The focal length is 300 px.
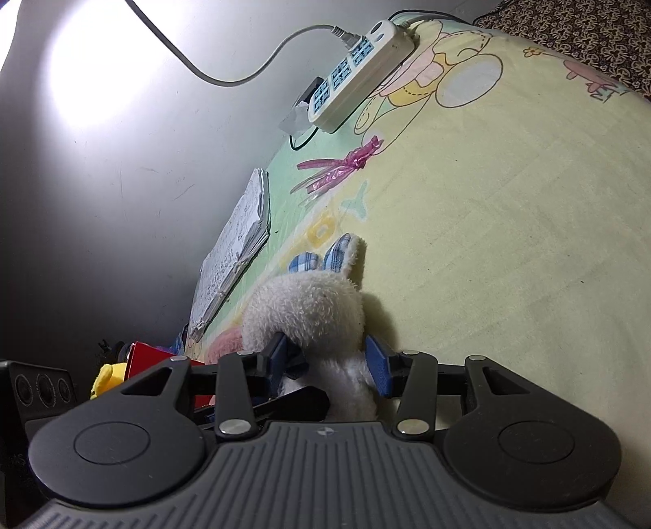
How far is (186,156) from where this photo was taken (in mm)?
515

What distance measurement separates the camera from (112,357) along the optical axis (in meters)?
0.765

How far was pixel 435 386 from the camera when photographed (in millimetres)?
74

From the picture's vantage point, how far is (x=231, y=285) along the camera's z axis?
1.494 ft

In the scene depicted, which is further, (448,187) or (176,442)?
(448,187)

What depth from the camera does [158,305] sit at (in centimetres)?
81.7

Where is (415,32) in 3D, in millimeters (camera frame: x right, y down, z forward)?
(104, -275, 271)

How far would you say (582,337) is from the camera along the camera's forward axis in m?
0.083

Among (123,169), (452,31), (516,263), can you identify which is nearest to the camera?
(516,263)

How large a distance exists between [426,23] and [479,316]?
33.7 cm

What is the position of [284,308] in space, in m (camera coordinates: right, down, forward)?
(-0.020, 0.020, 0.137)

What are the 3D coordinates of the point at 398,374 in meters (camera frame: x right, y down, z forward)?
(0.023, 0.037, 0.095)

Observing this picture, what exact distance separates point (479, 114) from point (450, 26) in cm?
16.2

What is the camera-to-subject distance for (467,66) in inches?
7.37

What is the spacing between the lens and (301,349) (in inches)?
5.26

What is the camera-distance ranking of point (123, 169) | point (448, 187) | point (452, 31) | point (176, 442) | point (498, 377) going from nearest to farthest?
point (176, 442), point (498, 377), point (448, 187), point (452, 31), point (123, 169)

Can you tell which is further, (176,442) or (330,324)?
(330,324)

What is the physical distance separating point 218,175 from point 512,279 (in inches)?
22.05

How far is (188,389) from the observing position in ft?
0.248

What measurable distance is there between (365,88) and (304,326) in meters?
0.287

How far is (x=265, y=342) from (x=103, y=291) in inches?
35.24

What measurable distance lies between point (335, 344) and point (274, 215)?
0.310m
